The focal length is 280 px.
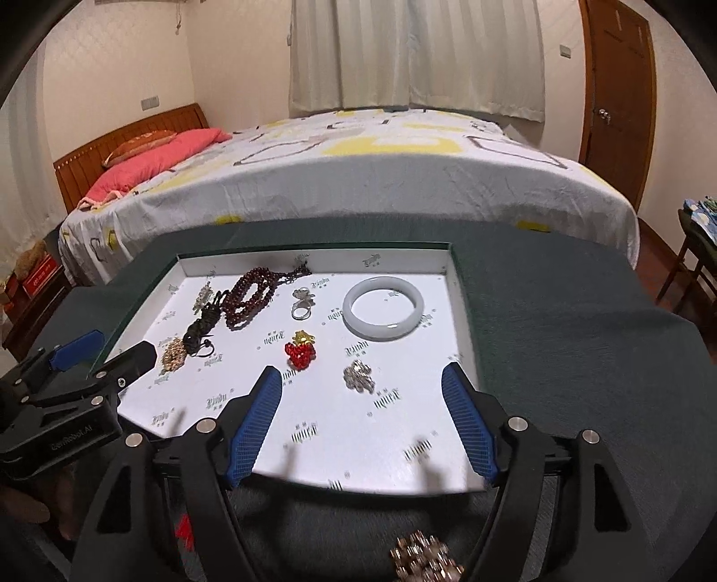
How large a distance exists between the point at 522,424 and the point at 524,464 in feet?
0.06

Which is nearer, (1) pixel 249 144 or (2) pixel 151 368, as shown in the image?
(2) pixel 151 368

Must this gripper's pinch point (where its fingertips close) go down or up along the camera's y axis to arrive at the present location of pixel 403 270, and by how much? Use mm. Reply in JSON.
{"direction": "up", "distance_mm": 66}

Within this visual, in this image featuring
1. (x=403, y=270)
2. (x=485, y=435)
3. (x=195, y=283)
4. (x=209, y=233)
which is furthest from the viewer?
(x=209, y=233)

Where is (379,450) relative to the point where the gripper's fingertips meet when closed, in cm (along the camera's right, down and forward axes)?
(0.9, 5.3, 1.8)

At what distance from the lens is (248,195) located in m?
0.46

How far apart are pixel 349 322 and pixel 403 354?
5.1cm

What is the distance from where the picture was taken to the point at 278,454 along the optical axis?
0.15 meters

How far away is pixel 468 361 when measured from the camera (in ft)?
0.56

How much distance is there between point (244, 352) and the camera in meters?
0.21

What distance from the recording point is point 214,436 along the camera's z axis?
0.07 metres

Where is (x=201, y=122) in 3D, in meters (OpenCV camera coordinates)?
(-1.260, -1.396, 1.539)

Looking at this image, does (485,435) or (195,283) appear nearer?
(485,435)

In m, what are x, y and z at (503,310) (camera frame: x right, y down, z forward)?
(0.123, 0.009, 0.218)

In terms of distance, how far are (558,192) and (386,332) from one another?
1.284ft

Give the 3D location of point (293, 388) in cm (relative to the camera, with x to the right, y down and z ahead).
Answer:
(-4.9, 6.2, 18.4)

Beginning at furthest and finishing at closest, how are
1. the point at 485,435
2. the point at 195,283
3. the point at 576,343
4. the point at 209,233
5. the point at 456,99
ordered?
the point at 456,99
the point at 209,233
the point at 195,283
the point at 576,343
the point at 485,435

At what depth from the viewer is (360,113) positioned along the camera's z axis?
1.25 m

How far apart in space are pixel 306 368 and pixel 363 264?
0.12m

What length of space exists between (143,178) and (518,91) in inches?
80.40

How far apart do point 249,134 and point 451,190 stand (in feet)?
4.53

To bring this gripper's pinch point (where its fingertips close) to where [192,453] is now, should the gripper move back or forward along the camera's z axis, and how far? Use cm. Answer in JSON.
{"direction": "back", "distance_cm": 7.1}

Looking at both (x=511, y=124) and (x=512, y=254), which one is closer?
(x=512, y=254)

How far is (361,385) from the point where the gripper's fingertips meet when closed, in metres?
0.06

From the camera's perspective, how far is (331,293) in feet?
0.83

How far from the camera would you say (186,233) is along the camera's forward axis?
0.47 meters

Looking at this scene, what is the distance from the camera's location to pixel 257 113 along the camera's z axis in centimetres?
153.9
